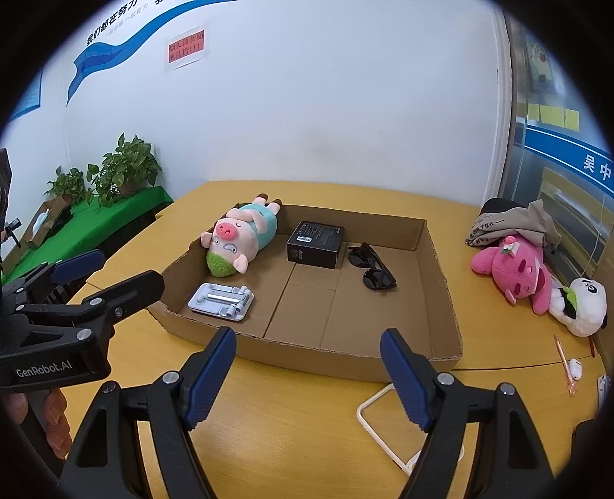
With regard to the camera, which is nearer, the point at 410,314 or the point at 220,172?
the point at 410,314

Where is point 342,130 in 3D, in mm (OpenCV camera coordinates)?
(136, -525, 807)

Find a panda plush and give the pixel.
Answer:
(583, 307)

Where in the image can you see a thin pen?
(564, 365)

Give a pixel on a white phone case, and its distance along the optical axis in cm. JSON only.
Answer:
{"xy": [374, 407], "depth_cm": 24.5}

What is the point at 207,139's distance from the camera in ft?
3.034

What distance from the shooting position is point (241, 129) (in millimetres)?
875

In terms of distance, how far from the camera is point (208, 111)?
0.838 meters

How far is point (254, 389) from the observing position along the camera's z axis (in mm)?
269

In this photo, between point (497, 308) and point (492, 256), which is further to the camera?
point (492, 256)

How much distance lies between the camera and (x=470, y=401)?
60 millimetres

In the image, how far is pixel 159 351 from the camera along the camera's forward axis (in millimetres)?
305

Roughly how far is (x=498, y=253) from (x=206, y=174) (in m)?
1.208

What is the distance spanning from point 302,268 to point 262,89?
31.35 inches

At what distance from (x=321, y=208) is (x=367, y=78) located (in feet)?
2.035

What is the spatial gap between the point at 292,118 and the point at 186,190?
0.691m

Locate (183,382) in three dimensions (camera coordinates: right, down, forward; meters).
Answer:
(-0.046, 0.043, 0.071)

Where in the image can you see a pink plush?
(514, 269)

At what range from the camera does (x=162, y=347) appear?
1.023ft

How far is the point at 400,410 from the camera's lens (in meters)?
0.238
